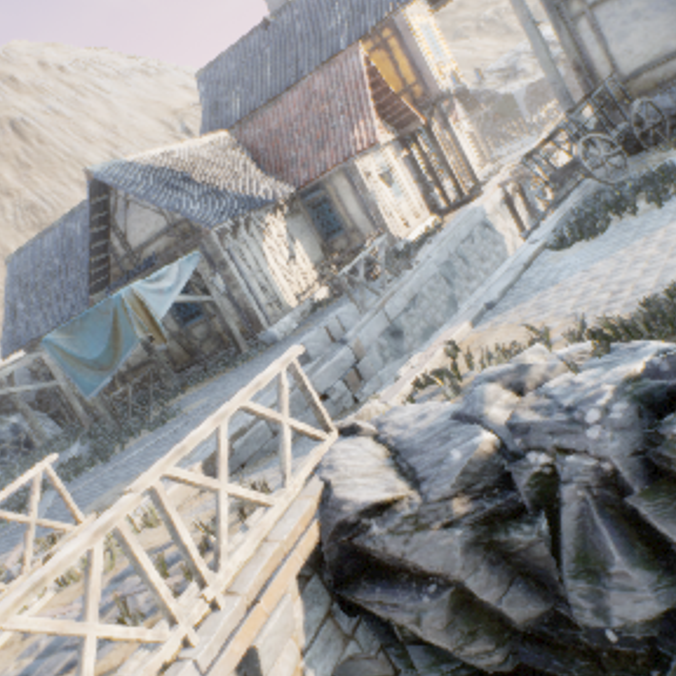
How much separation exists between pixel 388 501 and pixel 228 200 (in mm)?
15528

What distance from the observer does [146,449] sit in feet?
49.4

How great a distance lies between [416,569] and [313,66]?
946 inches

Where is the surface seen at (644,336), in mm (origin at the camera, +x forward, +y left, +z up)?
(6786, -2657, 1)

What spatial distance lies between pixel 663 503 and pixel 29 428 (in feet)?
74.9

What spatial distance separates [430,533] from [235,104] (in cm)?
2602

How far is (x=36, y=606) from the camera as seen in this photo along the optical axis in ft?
27.0

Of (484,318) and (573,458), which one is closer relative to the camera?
(573,458)

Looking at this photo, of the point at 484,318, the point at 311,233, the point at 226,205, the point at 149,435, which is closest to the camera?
the point at 484,318

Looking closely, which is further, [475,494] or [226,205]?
[226,205]

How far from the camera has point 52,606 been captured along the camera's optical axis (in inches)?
319

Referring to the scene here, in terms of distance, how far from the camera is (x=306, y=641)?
665 cm

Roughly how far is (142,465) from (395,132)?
1681 centimetres

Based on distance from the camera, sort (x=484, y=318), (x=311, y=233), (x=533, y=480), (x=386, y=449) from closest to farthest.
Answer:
(x=533, y=480) < (x=386, y=449) < (x=484, y=318) < (x=311, y=233)

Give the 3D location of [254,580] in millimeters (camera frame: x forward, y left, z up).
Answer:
(5955, 690, -1956)

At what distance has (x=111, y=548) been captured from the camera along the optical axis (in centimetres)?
860

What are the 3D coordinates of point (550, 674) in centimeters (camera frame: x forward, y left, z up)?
(701, -193, -312)

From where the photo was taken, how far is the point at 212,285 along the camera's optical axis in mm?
19870

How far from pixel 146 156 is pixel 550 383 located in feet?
59.0

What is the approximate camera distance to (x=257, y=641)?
5815 millimetres

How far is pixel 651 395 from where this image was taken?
5939 millimetres

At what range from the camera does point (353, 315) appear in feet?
49.2

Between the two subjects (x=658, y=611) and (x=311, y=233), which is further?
(x=311, y=233)
